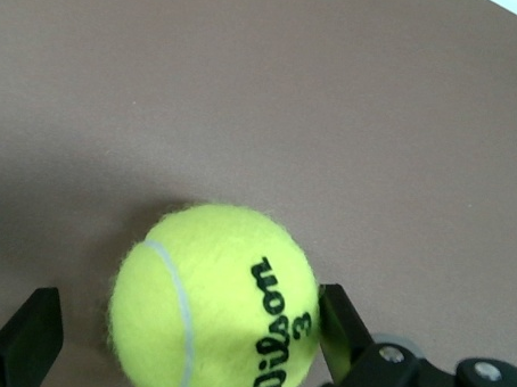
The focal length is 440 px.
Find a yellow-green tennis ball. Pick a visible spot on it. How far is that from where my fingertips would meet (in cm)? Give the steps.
Where the fingertips would meet: pixel (191, 310), depth: about 16.4 cm
Yellow-green tennis ball: pixel (213, 310), depth: about 12.4 cm
Forward = object depth - fingertip depth = 12.4 - 16.4 = -4.0 cm
Right of the fingertips: about 0.9 cm
Down from the fingertips: about -1.5 cm
Total distance = sqrt(forward^2 + right^2 + down^2) = sqrt((-4.0)^2 + 0.9^2 + (-1.5)^2) = 4.4 cm
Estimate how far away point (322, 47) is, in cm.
20.7
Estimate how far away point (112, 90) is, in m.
0.183
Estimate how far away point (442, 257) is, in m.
0.200
